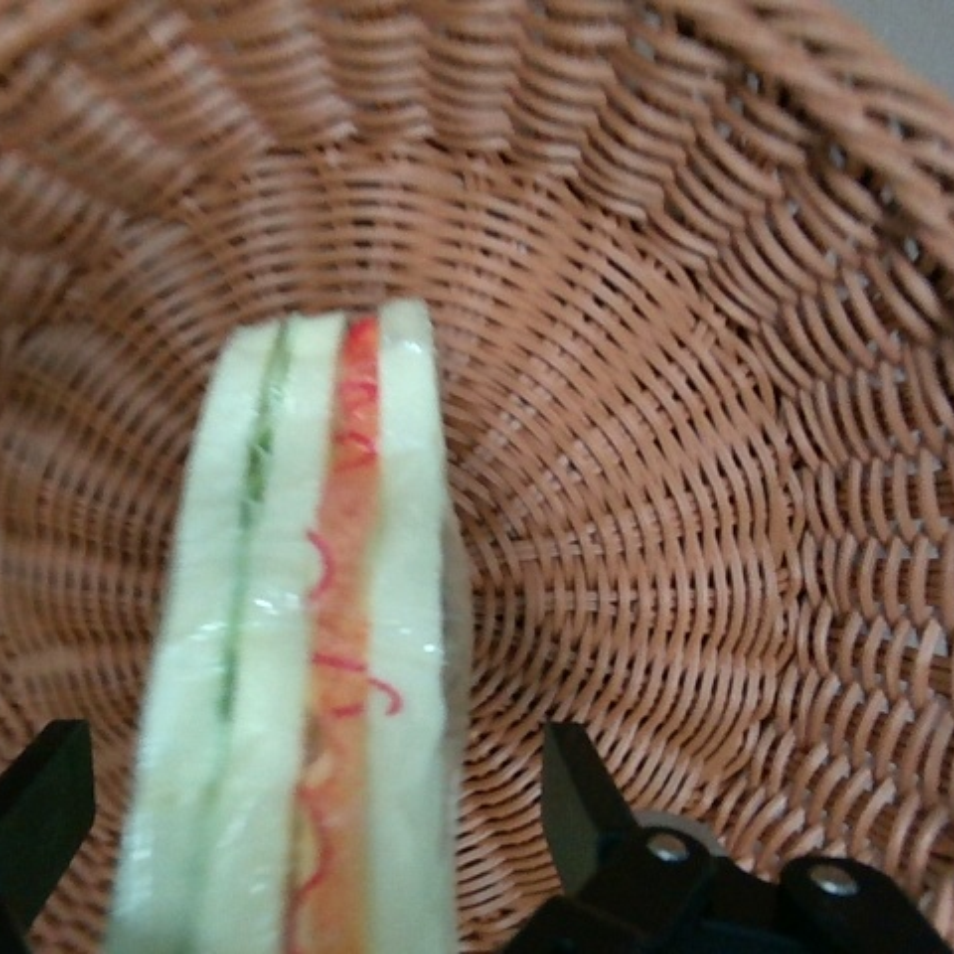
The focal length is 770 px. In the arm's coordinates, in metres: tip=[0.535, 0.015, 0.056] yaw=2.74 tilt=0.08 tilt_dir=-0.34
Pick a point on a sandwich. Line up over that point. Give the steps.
Sandwich: at (307, 656)
Where the gripper would land: (323, 734)
Gap right in the image: about 0.003 m
Gap up in the image: about 0.031 m
Image right, in the arm's axes = (cos(yaw), sin(yaw)) = (cos(2.74), sin(2.74)) = (-0.920, 0.391)
Image up, in the arm's axes = (-sin(yaw), cos(yaw)) = (-0.391, -0.920)
Move = gap right * image right + gap up * image up = 0.003 * (-0.920, 0.391) + 0.031 * (-0.391, -0.920) = (-0.015, -0.027) m
Goal = tip + move = (0.535, 0.015) + (-0.015, -0.027) = (0.520, -0.012) m
Distance to move = sqrt((-0.015)^2 + (-0.027)^2) = 0.031 m
Lined up to begin with (within 0.02 m)? 0.031 >= 0.02, so no
